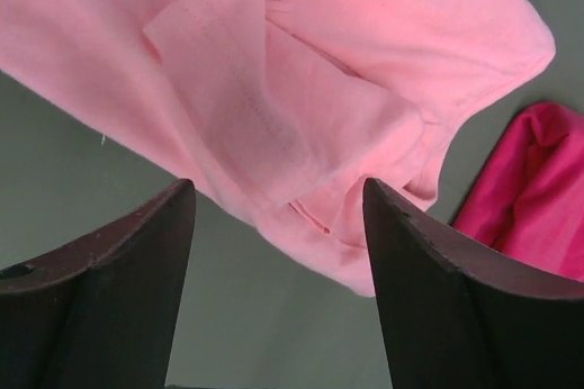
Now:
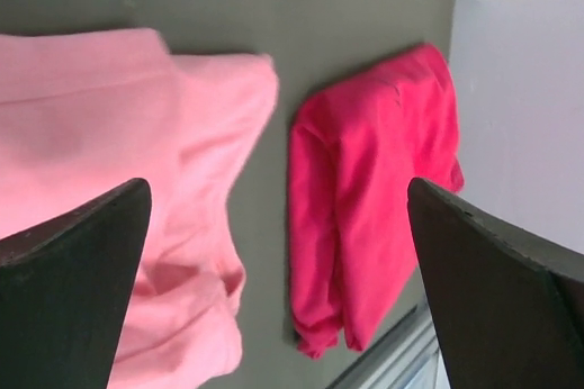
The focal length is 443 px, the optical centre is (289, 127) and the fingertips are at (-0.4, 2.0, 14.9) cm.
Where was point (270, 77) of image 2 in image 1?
[553, 47]
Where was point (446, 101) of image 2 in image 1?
out of view
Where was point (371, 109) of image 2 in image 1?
out of view
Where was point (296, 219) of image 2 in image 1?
[479, 194]
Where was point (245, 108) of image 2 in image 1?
[530, 56]
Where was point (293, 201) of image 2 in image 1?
[483, 177]
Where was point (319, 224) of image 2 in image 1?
[494, 210]
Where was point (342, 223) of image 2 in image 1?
[520, 217]
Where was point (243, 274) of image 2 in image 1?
[436, 196]
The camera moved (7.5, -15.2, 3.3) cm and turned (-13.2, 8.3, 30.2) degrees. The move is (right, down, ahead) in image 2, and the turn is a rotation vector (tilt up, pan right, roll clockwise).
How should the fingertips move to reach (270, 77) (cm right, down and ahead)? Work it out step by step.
Match in image 1: (553, 47)
Lens distortion: small
Without the rotation = (553, 47) rotated by (13.2, -8.3, -30.2) degrees = (393, -166)
Parallax in y = -166 - 77 = -243 px
Pixels from centre = -166 - 127 = -293 px
Depth = (focal length * move down - pixels from centre * move ahead) / parallax = (443 * (-15.2) - (-293) * 3.3) / (-243) = (-6733.6 - (-966.9)) / (-243) = -5766.7 / (-243) = 23.7 cm
Right of the camera = (x - centre x) * depth / focal length = (270 - 289) * 23.7 / 443 = -1.0 cm
Down from the camera = (y - centre y) * depth / focal length = (77 - 127) * 23.7 / 443 = -2.7 cm
From the fingertips = (right, down, depth) - fingertips = (-1.0, -2.7, 23.7) - (-0.4, 2.0, 14.9) = (-0.6, -4.7, 8.8) cm
Would the fingertips close on that exact spot? no
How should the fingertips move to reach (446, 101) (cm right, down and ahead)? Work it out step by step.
Match in image 1: out of view, so can't triangulate
Estimated depth: about 37.7 cm
Right of the camera = (x - centre x) * depth / focal length = (446 - 289) * 37.7 / 443 = 13.4 cm
Down from the camera = (y - centre y) * depth / focal length = (101 - 127) * 37.7 / 443 = -2.2 cm
From the fingertips = (right, down, depth) - fingertips = (13.4, -2.2, 37.7) - (-0.4, 2.0, 14.9) = (13.8, -4.2, 22.8) cm
Would the fingertips close on that exact spot? no
